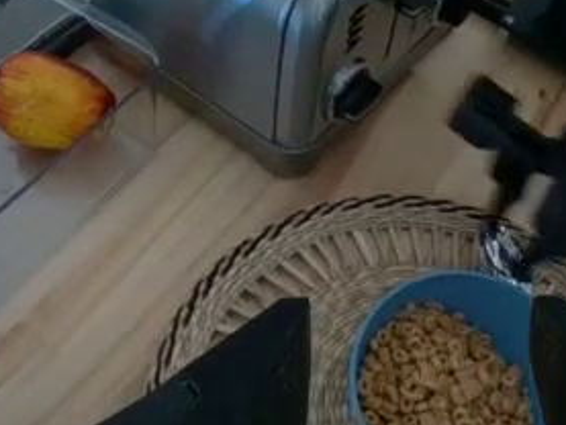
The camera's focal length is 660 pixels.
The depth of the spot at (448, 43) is 26 in.
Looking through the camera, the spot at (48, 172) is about 22 in away.
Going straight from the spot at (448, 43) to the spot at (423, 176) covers 7 in.
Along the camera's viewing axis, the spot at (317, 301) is 19 in out.
